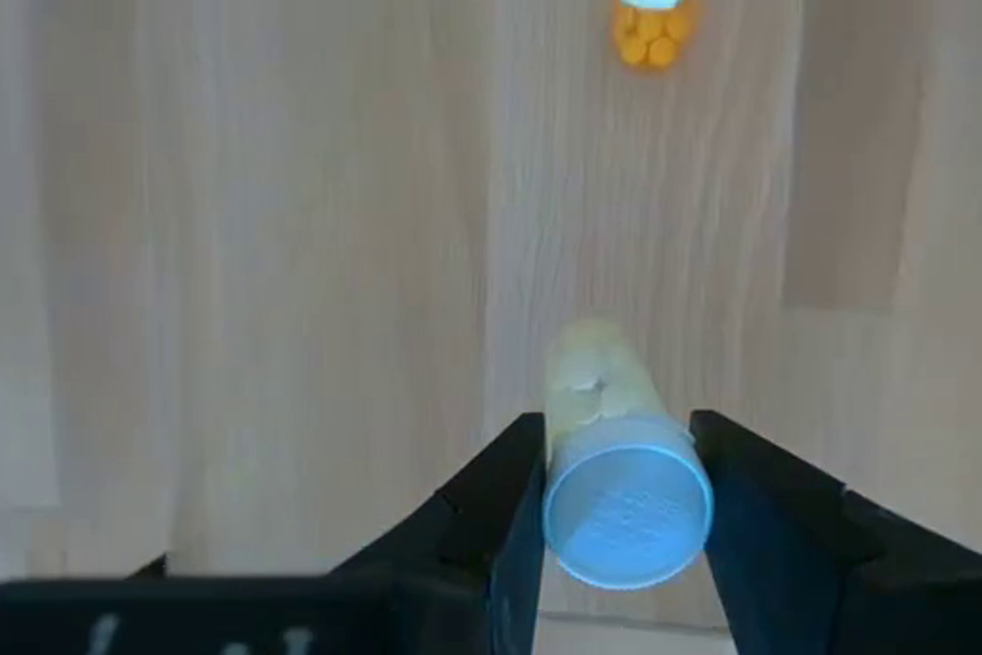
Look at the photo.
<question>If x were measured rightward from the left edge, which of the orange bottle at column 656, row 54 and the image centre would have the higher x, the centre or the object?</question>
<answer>the object</answer>
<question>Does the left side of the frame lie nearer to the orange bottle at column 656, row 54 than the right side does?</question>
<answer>no</answer>
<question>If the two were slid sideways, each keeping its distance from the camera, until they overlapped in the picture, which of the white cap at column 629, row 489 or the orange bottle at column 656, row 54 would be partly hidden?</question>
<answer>the orange bottle</answer>
